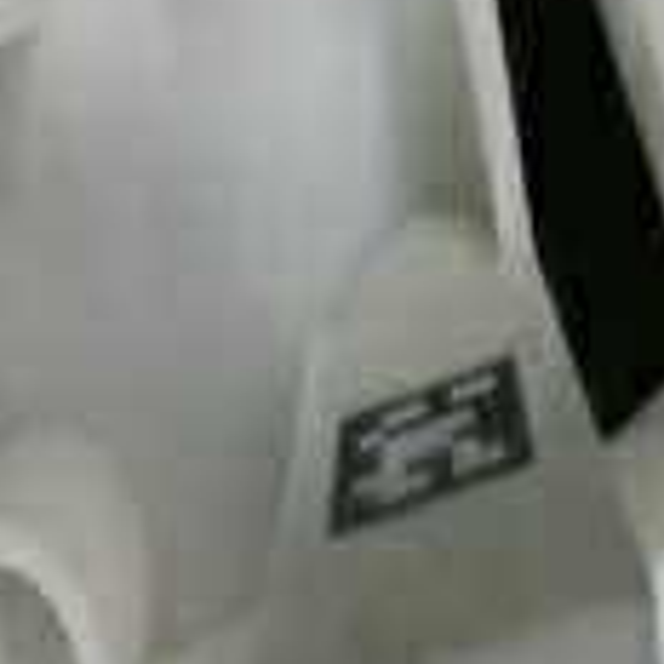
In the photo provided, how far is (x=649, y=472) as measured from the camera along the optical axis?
13.2cm

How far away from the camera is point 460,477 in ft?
0.265

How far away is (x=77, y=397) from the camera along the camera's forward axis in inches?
6.07

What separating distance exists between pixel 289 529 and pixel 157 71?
72 millimetres

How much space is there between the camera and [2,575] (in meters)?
0.155

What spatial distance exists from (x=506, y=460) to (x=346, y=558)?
0.049ft

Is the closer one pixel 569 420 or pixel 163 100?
pixel 569 420

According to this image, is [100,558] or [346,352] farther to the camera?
[100,558]

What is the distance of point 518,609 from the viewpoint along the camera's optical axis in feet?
0.205

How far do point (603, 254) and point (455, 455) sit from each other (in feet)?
0.229

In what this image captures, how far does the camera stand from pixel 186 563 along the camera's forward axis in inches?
6.16

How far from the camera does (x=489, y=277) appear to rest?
0.120 meters

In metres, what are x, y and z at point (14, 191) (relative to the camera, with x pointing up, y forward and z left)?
(0.013, 0.150, 0.052)

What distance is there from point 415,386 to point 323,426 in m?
0.011

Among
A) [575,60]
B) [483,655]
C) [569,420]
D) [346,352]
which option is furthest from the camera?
[575,60]

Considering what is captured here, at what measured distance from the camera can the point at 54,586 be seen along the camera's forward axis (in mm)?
133

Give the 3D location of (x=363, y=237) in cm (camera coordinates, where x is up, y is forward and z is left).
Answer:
(0.9, 14.6, -0.5)

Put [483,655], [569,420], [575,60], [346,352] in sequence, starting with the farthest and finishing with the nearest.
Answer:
1. [575,60]
2. [346,352]
3. [569,420]
4. [483,655]

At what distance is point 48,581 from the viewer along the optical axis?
0.133m

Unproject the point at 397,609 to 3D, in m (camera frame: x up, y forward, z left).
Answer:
(-0.012, 0.068, -0.005)

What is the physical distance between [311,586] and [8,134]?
0.093m

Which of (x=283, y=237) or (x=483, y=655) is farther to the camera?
(x=283, y=237)

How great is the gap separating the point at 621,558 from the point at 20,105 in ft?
0.375
